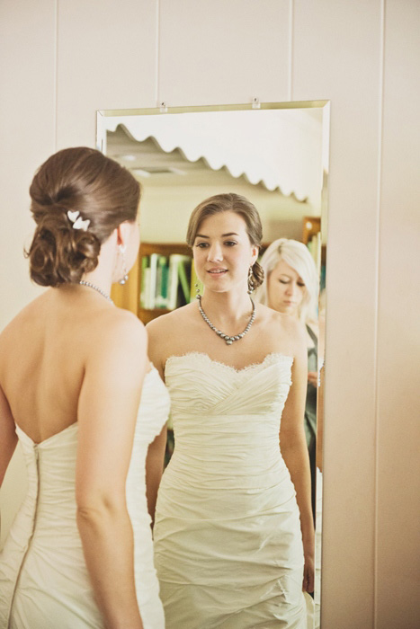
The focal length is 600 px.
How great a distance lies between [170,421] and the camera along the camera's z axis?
6.00ft

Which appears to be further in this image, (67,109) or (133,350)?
(67,109)

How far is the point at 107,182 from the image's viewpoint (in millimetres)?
1418

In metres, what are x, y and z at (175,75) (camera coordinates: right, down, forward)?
(-0.11, -0.80, 2.03)

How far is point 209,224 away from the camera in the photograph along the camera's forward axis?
186cm

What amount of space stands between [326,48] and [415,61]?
0.92 ft

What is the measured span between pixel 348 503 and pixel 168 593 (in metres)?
0.62

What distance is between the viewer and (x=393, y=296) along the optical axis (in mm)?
1916

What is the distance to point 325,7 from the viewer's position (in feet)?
6.32

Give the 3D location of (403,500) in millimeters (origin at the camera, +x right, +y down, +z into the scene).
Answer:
(614, 592, 1916)

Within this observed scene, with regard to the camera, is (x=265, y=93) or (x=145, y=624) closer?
(x=145, y=624)

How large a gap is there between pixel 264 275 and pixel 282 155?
38 centimetres

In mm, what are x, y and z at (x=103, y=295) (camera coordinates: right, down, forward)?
(-246, -45, 1398)

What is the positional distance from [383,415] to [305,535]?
0.45 meters

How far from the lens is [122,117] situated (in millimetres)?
2021

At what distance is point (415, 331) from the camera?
75.0 inches

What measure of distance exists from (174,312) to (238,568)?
31.3 inches

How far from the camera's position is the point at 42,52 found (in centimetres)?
210

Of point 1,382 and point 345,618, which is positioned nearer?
point 1,382

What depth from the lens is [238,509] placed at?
179cm

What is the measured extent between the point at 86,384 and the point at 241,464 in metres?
0.72
